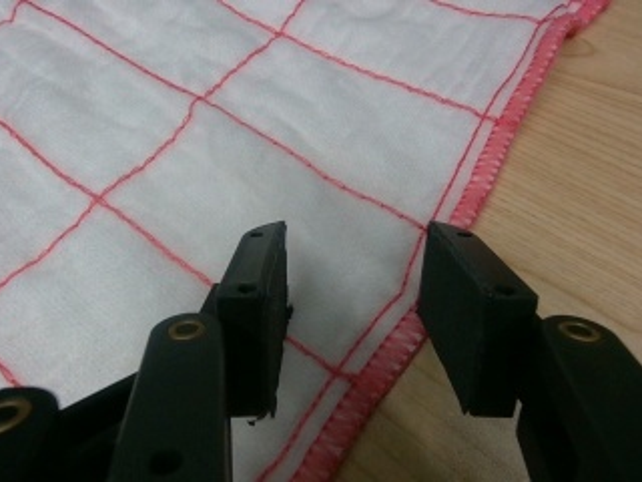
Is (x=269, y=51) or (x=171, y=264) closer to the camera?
(x=171, y=264)

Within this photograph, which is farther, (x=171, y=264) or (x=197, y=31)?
(x=197, y=31)

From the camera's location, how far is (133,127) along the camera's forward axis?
0.138 m

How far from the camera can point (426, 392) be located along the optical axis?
0.102 metres

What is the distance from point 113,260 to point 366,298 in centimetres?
6.9

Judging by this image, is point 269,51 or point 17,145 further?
point 269,51

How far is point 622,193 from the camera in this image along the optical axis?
12.8 centimetres

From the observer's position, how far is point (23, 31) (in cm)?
16.5

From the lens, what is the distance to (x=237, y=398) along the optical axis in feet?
0.242

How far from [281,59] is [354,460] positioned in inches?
5.11

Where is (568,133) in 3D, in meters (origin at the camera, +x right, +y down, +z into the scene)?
(0.078, -0.034, 0.139)

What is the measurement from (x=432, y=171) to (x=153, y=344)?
96mm

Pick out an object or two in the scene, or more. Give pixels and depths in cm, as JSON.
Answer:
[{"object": "stitched hem", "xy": [478, 171], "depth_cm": 13.2}]

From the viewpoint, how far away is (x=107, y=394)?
0.208 ft

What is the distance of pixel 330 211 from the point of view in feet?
0.409

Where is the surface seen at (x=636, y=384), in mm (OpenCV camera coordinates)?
(41, 19, 57)

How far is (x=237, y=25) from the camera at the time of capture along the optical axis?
16.5cm

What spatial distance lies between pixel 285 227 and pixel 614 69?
132 mm
